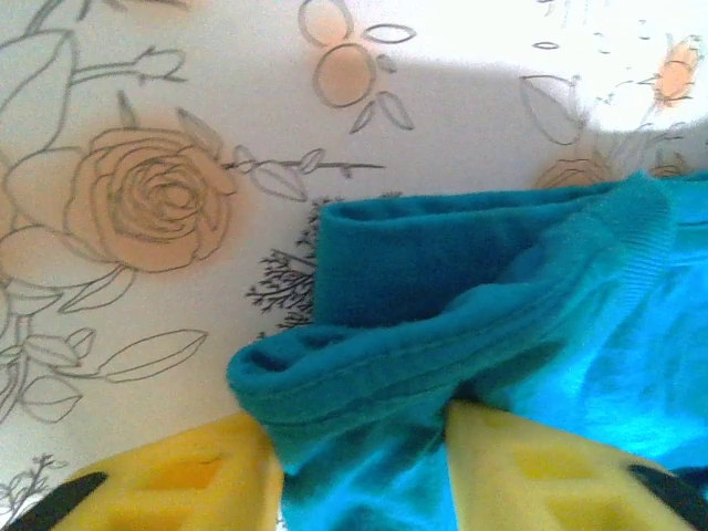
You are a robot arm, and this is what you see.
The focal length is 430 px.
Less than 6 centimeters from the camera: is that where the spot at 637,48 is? No
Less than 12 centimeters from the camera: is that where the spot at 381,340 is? Yes
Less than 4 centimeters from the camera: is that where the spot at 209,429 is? No
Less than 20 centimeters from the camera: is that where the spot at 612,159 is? Yes
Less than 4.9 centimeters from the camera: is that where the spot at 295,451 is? No
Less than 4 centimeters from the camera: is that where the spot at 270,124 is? No
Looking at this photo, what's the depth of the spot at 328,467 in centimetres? Approx. 8 centimeters
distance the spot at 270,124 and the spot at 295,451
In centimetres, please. Approx. 6 centimeters
